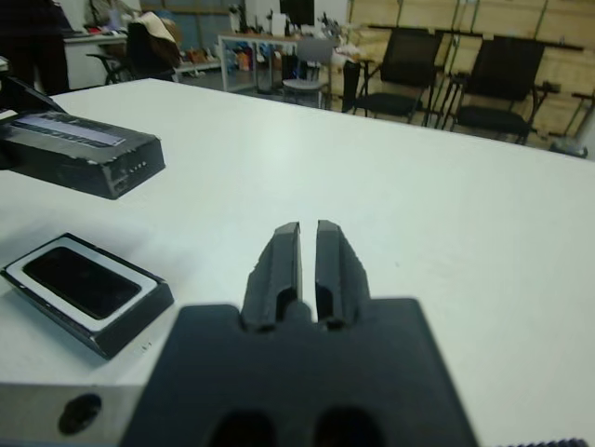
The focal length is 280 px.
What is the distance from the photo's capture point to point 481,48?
82.57 inches

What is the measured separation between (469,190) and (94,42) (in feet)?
10.967

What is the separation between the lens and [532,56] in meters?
1.958

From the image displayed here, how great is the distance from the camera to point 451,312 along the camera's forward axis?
0.649ft

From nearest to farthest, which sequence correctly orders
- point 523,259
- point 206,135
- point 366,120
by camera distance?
point 523,259 < point 206,135 < point 366,120

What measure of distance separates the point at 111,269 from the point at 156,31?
2441 mm

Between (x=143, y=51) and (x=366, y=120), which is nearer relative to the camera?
(x=366, y=120)

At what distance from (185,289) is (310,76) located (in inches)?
136.57

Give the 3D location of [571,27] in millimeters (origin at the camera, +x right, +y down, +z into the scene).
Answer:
(1978, -1581, 1933)

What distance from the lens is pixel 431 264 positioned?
237 mm

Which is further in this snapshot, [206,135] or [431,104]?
[431,104]

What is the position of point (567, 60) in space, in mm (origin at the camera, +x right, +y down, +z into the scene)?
(2006, -1368, 2028)

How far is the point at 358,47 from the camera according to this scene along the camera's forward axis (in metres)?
2.923

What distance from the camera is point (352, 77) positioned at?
2.349 m

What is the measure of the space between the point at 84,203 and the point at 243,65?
4626 mm

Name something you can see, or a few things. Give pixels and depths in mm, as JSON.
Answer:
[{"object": "raised lid", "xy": [79, 154], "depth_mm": 162}, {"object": "box", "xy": [140, 307], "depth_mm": 166}]

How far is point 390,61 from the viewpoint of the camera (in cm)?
244.1

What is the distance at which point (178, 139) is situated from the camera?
43.8 cm
